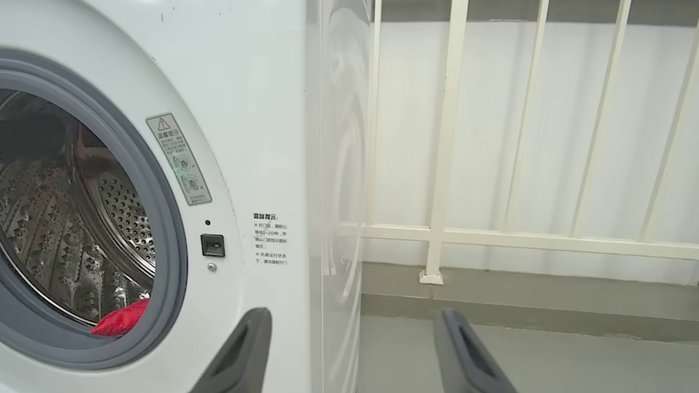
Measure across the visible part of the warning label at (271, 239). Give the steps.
True size ≈ 4.4 cm
Edge pixels: (271, 214), (271, 264)
Size in pixels = 264 − 214 = 50 px
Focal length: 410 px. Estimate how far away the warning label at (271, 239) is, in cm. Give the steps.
Depth = focal length × true size ÷ size in pixels = 410 × 4.4 ÷ 50 = 36.1 cm
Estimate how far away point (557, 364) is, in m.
0.933
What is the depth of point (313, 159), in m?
0.338
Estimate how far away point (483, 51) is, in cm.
101.2
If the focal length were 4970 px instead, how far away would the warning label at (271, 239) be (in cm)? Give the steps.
Depth = focal length × true size ÷ size in pixels = 4970 × 4.4 ÷ 50 = 437.4 cm
